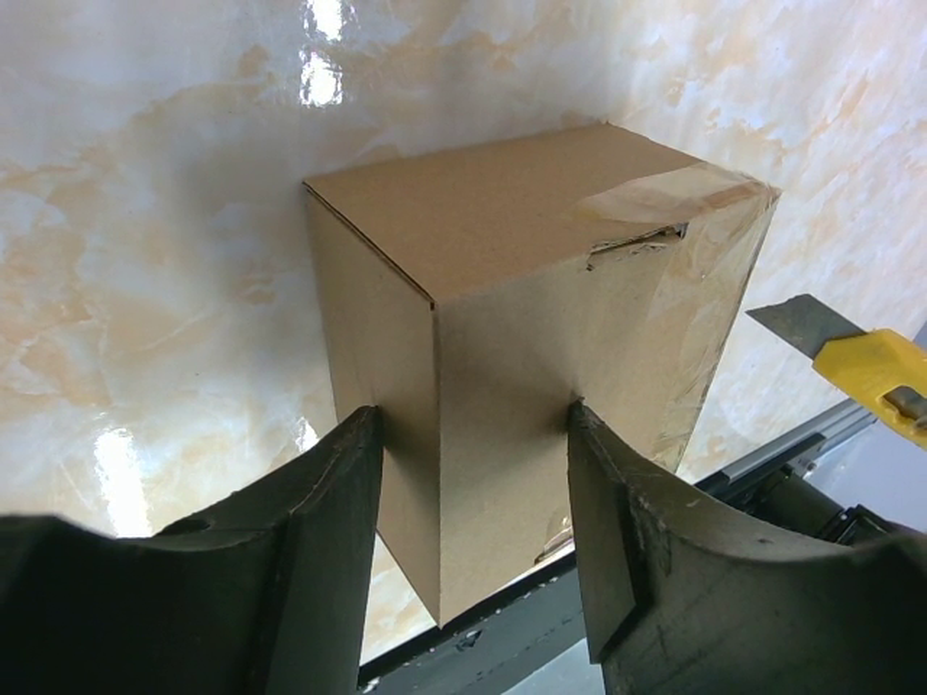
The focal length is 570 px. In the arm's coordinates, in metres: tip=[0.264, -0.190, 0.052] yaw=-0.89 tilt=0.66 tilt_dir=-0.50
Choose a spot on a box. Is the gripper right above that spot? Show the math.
Box: at (503, 281)
Spot straight below the gripper: (474, 421)
Error right in the image ≈ -0.007 m (measured in the arm's xy plane; from this camera angle, the point appears right of the landing spot)
Error up in the image ≈ 0.053 m
Image right, in the arm's axes = (cos(yaw), sin(yaw)) = (cos(-0.89), sin(-0.89)) = (0.629, -0.777)
Image up, in the arm's axes = (-sin(yaw), cos(yaw)) = (0.777, 0.629)
Move = error right * image right + error up * image up = -0.007 * (0.629, -0.777) + 0.053 * (0.777, 0.629) = (0.037, 0.039) m
New position = tip + move = (0.264, -0.190) + (0.037, 0.039) = (0.301, -0.151) m
Distance to move = sqrt(0.037^2 + 0.039^2) = 0.054 m
Lined up (within 0.02 m)? 0.054 >= 0.02, so no
